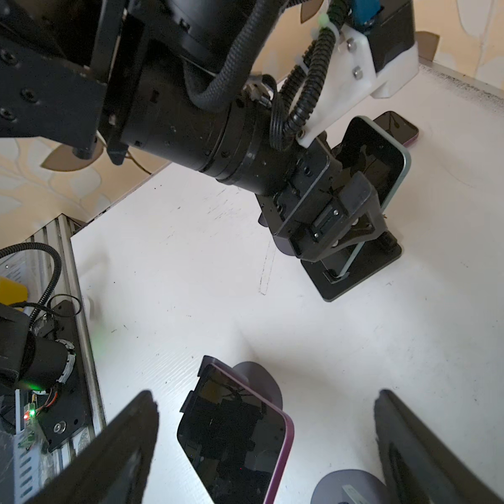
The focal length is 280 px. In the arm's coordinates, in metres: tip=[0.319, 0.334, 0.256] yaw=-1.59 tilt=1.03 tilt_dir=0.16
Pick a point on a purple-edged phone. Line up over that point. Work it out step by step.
Purple-edged phone: at (234, 429)
Spot straight below the gripper: (328, 423)
Offset right in the picture ≈ -0.063 m
Offset up in the picture ≈ -0.005 m
Picture right, in the arm's axes = (cos(yaw), sin(yaw)) = (cos(-1.59), sin(-1.59)) = (-0.019, -1.000)
Picture up, in the arm's axes = (-sin(yaw), cos(yaw)) = (1.000, -0.019)
Move = offset right × picture right + offset up × picture up = -0.063 × (-0.019, -1.000) + (-0.005) × (1.000, -0.019) = (-0.004, 0.063) m
Goal = tip + move = (0.319, 0.334) + (-0.004, 0.063) = (0.315, 0.397) m
Length of the move = √((-0.004)² + 0.063²) = 0.063 m
Already lined up (within 0.02 m)? 0.063 ≥ 0.02, so no
